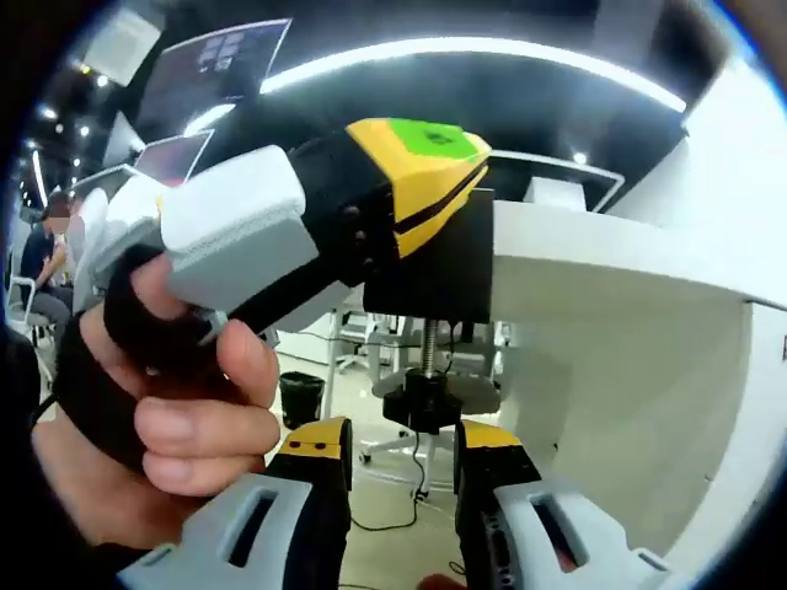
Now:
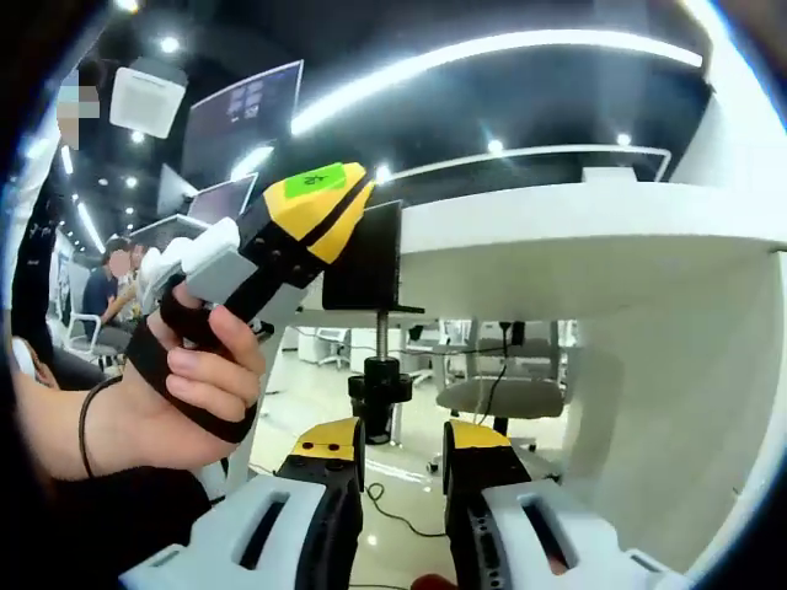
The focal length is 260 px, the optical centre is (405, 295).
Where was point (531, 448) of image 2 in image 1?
hidden
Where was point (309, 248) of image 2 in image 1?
[397, 236]
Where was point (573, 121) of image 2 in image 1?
[534, 132]
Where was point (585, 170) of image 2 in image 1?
[535, 179]
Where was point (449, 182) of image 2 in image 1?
hidden
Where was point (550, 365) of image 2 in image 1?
[482, 362]
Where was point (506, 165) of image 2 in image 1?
hidden
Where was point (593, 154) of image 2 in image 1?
[547, 166]
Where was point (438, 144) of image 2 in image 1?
hidden
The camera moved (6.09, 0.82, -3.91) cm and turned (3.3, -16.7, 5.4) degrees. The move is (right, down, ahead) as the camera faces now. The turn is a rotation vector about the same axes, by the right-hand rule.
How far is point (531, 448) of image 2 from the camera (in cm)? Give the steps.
Same point in image 1: hidden, so can't triangulate
Depth ≈ 105.9 cm
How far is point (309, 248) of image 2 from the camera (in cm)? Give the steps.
Same point in image 1: (397, 236)
Lens distortion: small
With the camera's turn undone = (397, 236) rotated by (-3.3, 16.7, -5.4) degrees = (469, 247)
Shift in x = 469 - 309 = 160 px
Pixels from centre = 469 - 405 = 64 px
Depth = (focal length · move right - pixels from centre · move ahead) / shift = (260 · 6.09 - 64 · (-3.91)) / 160 = (1583.4 - (-250.24)) / 160 = 1833.64 / 160 = 11.5 cm
